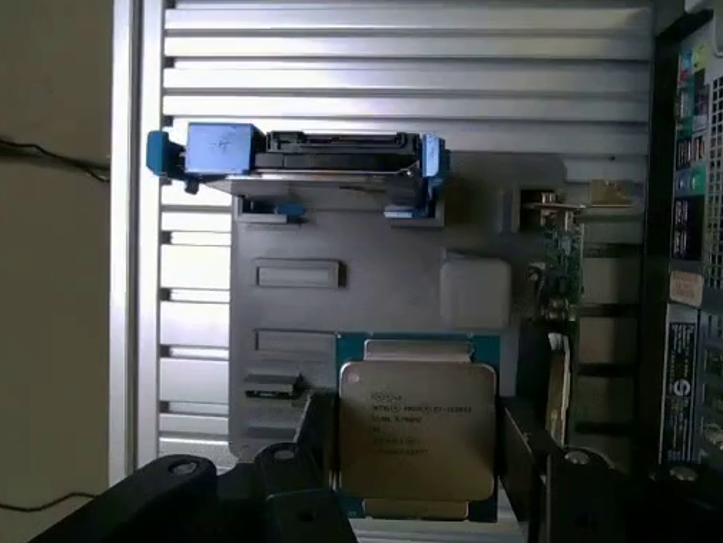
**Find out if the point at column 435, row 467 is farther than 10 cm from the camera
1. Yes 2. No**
1. Yes

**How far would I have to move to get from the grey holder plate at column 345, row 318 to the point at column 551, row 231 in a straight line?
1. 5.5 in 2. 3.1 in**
1. 5.5 in

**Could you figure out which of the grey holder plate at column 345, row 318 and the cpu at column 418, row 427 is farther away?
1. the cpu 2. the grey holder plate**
2. the grey holder plate

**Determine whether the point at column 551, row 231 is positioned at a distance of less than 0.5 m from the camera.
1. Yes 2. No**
1. Yes

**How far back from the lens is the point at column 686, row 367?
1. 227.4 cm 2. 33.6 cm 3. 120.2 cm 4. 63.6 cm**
2. 33.6 cm

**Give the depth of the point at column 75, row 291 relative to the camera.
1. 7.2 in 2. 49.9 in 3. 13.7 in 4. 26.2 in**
2. 49.9 in

